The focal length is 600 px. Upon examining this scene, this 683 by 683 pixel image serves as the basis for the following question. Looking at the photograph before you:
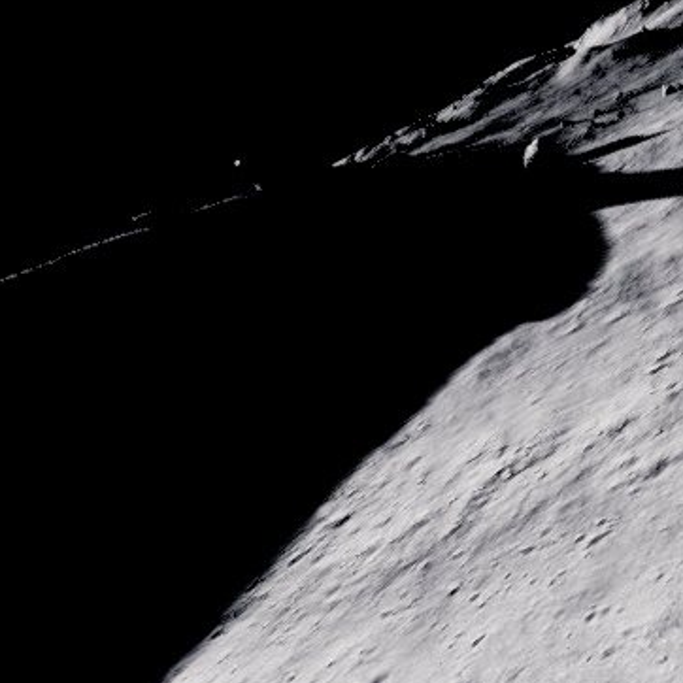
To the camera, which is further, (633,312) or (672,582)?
(633,312)

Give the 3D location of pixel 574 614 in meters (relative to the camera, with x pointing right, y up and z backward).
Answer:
(4.99, -5.83, -11.97)

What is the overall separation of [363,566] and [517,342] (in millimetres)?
16118

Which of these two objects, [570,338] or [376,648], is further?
[570,338]

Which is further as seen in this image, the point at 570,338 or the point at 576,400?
the point at 570,338

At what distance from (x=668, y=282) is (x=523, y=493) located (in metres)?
16.4

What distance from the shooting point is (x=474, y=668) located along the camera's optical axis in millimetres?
12212

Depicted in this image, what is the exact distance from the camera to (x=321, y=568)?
21.0 metres

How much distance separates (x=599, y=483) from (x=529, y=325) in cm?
1760

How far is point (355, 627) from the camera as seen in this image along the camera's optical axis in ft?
54.1

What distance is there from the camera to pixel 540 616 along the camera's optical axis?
41.0 ft

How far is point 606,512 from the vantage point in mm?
14587

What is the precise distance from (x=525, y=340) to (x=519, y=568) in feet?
58.6

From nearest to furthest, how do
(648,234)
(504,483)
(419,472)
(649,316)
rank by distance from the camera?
(504,483), (419,472), (649,316), (648,234)

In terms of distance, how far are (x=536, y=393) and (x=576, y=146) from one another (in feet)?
221

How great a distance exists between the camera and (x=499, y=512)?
1751 cm

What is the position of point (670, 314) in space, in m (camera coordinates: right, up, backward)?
(13.78, 1.05, -24.50)

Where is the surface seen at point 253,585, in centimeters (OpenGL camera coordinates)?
(-333, -952, -2267)

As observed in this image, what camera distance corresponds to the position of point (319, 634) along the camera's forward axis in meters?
17.3

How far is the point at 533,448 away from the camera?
19.9 m

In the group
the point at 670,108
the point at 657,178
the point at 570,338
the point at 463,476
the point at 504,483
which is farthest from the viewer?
the point at 670,108

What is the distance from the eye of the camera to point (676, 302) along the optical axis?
2538 centimetres

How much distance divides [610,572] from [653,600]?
144 centimetres
